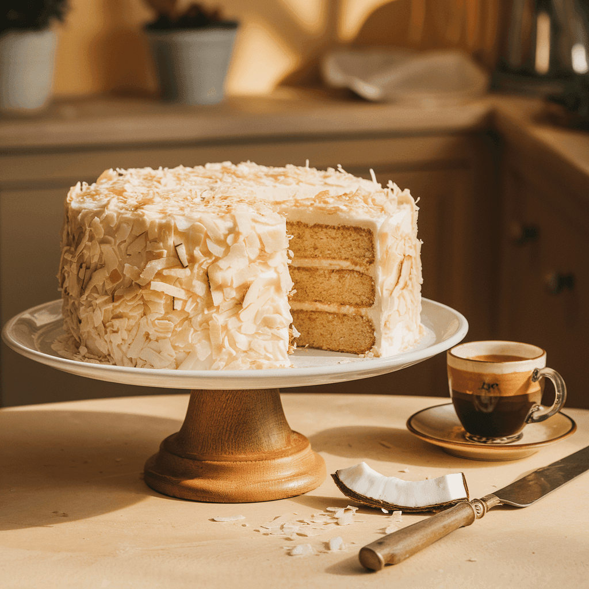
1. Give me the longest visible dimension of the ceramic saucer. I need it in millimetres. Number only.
112
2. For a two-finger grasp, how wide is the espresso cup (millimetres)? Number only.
70
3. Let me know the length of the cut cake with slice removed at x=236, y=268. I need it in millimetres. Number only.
238
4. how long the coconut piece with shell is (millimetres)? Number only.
84
